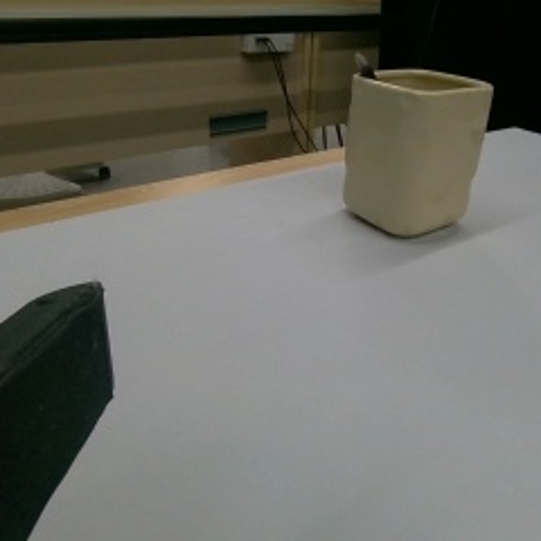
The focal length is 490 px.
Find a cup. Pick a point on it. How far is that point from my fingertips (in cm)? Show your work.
Where the fingertips would meet: pixel (330, 303), depth ~ 11.4 cm
Cup: pixel (420, 109), depth ~ 31.3 cm
Ahead = object depth - fingertip depth = 31.3 - 11.4 = 19.9 cm
Right of the fingertips ~ 7.4 cm
Down from the fingertips ~ -11.1 cm
Total distance = sqrt(ahead**2 + right**2 + down**2) = sqrt(19.9**2 + 7.4**2 + (-11.1)**2) = 24.0 cm
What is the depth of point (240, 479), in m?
0.189
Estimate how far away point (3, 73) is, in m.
1.167
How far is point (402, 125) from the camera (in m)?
0.324
